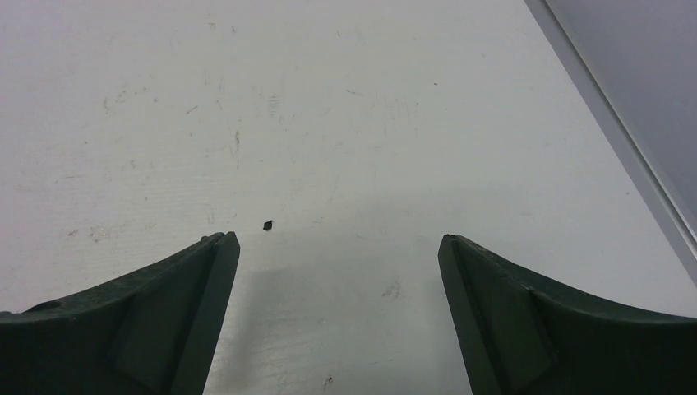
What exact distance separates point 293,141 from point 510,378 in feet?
0.589

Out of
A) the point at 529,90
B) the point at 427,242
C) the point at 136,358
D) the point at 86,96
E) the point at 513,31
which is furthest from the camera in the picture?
the point at 513,31

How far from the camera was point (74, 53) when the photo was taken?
0.811 ft

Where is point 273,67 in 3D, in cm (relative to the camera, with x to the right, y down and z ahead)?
(-5.3, -9.5, 26.0)

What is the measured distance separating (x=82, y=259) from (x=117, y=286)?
124 mm

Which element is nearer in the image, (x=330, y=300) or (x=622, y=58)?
(x=330, y=300)

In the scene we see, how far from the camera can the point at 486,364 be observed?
10.6cm

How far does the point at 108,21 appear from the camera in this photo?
26.5cm

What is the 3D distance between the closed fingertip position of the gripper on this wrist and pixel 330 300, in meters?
0.051

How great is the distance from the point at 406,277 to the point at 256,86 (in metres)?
0.164

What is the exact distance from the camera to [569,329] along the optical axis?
67 millimetres

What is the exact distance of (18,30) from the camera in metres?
0.252

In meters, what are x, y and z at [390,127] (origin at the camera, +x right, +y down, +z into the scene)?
(0.031, -0.048, 0.244)

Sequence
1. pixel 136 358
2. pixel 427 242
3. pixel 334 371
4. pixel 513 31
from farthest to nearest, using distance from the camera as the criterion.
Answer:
pixel 513 31, pixel 427 242, pixel 334 371, pixel 136 358

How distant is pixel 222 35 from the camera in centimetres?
27.0

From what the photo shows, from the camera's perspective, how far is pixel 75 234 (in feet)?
0.615

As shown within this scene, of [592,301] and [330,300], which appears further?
[330,300]

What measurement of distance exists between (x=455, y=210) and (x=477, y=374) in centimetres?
11.9

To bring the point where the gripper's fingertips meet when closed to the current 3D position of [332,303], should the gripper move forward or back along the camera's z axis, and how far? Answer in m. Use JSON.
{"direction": "forward", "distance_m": 0.035}

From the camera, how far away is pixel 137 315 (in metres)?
0.079

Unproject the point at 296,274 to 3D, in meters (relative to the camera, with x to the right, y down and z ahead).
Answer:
(-0.026, 0.041, 0.190)

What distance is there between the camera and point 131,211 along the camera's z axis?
197mm

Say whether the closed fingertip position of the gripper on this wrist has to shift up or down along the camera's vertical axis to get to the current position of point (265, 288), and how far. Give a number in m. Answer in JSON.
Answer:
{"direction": "down", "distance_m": 0.029}

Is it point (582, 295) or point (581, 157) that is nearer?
point (582, 295)

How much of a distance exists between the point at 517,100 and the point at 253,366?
25.4 centimetres

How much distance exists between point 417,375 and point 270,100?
7.48 inches

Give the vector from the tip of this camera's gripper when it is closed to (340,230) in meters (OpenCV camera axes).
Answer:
(0.000, 0.001, 0.055)
